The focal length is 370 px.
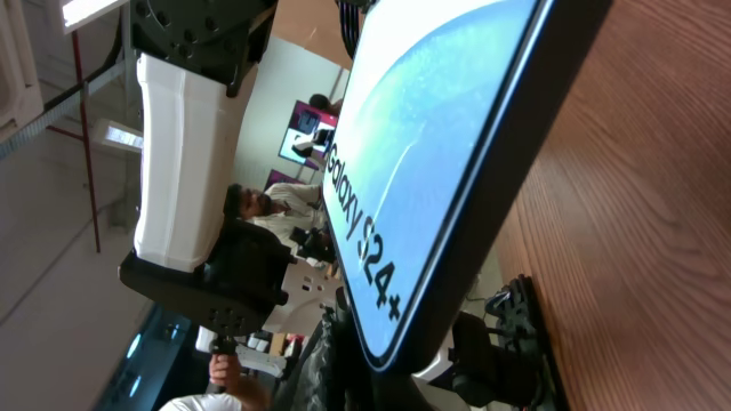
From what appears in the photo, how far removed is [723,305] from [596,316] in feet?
0.406

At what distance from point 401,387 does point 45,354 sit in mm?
4646

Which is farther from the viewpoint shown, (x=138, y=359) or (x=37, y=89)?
(x=138, y=359)

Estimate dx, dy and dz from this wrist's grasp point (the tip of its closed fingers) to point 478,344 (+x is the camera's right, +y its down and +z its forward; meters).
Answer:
(0.127, 0.118, 0.307)

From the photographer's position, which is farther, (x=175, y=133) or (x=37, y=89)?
(x=37, y=89)

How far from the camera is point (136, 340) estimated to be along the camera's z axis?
3.850 m

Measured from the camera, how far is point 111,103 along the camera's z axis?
3685mm

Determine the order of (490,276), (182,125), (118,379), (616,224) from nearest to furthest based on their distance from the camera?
(182,125), (616,224), (490,276), (118,379)

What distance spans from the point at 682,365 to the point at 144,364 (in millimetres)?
4537

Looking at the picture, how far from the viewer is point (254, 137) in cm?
367.1

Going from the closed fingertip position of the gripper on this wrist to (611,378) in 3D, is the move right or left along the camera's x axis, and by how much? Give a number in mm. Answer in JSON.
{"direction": "right", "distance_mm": 266}

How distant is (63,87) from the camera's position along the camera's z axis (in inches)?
119.56

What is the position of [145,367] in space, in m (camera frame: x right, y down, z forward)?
(-2.226, 1.683, 3.775)

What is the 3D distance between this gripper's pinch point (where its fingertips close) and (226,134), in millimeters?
185

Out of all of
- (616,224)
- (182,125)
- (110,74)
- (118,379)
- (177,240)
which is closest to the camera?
(182,125)

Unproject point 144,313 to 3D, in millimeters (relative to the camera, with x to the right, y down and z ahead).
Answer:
(-2374, 1199, 4011)

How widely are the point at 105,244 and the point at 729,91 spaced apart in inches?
200.02

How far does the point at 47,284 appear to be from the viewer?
11.811 ft

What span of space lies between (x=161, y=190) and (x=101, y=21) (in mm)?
3972

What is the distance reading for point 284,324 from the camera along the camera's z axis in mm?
341

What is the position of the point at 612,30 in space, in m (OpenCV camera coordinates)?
(0.404, -0.279, 0.590)

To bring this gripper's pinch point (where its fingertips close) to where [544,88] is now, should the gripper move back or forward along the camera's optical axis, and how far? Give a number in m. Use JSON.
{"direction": "back", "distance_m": 0.051}

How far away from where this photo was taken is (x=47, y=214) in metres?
3.427

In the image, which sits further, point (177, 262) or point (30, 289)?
point (30, 289)

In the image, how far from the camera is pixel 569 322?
46.5 centimetres

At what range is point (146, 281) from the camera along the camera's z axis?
0.292 metres

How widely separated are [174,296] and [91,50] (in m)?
3.903
